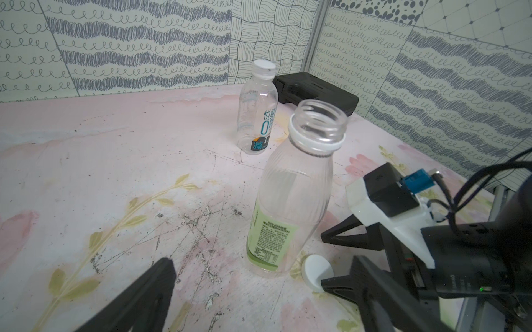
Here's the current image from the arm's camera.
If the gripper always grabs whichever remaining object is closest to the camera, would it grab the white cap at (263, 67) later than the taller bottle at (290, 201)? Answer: Yes
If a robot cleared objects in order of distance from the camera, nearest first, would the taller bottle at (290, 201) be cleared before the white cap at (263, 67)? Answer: Yes
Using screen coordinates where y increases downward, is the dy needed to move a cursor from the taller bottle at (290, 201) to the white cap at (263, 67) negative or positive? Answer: Negative
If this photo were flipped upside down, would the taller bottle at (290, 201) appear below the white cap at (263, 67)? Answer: No
